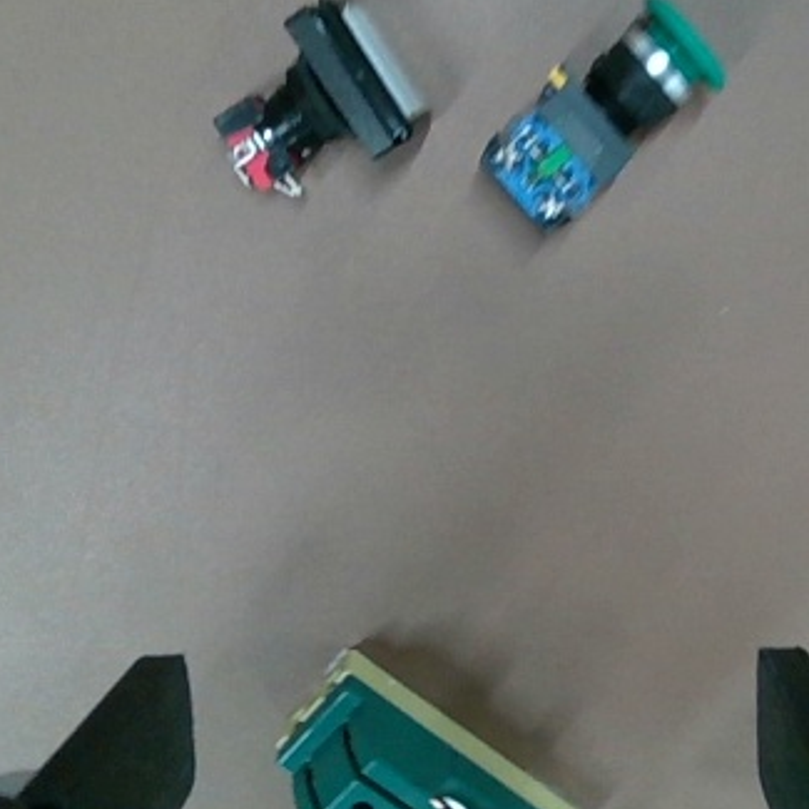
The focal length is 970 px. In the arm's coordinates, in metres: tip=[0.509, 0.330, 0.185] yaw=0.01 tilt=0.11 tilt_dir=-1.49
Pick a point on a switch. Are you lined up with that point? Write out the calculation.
Switch: at (431, 802)
Going straight down, the gripper lands at: (499, 364)
Offset right in the picture ≈ -0.028 m
Offset up in the picture ≈ -0.153 m
Picture right, in the arm's axes = (cos(yaw), sin(yaw)) = (cos(0.01), sin(0.01)) = (1.000, 0.010)
Picture up, in the arm's axes = (-sin(yaw), cos(yaw)) = (-0.010, 1.000)
Move = offset right · picture right + offset up · picture up = -0.028 · (1.000, 0.010) + (-0.153) · (-0.010, 1.000) = (-0.026, -0.153) m
New position = tip + move = (0.509, 0.330) + (-0.026, -0.153) = (0.483, 0.177) m
Distance to move = √((-0.026)² + (-0.153)²) = 0.155 m
Lined up (within 0.02 m)? 0.155 ≥ 0.02, so no
